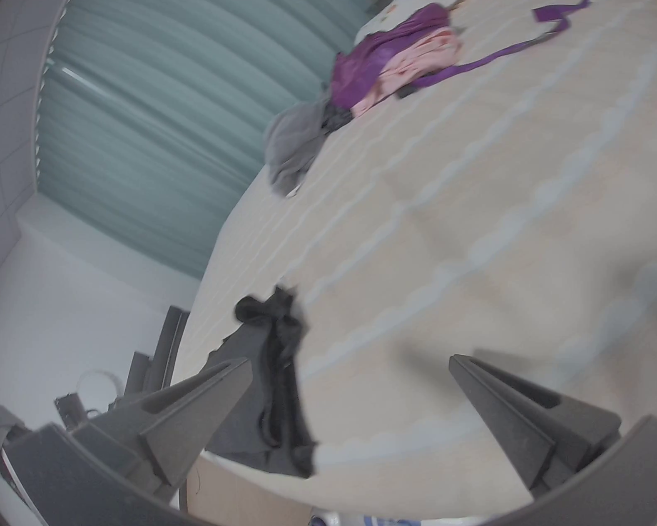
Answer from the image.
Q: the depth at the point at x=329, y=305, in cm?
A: Approx. 20.8 centimeters
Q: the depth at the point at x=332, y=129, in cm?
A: Approx. 45.1 centimeters
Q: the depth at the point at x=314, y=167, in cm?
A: Approx. 43.1 centimeters
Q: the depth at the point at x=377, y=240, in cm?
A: Approx. 19.3 centimeters
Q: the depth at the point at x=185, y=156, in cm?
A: Approx. 145.4 centimeters
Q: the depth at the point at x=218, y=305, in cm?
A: Approx. 59.5 centimeters
